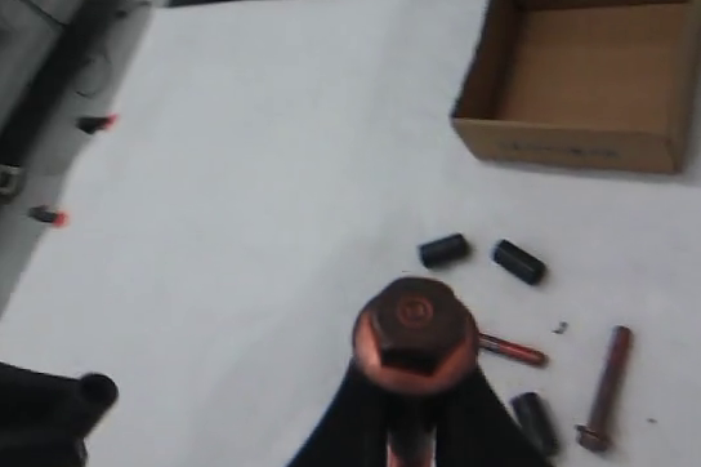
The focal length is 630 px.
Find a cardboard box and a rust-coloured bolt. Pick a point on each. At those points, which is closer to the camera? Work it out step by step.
Cardboard box: pixel (580, 76), depth ≈ 47.0 cm
Rust-coloured bolt: pixel (592, 437), depth ≈ 35.3 cm
Comparison: 35.3 < 47.0
Closer to the camera: rust-coloured bolt
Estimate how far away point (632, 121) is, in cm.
43.6
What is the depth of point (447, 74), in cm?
52.3
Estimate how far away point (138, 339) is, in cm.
52.1
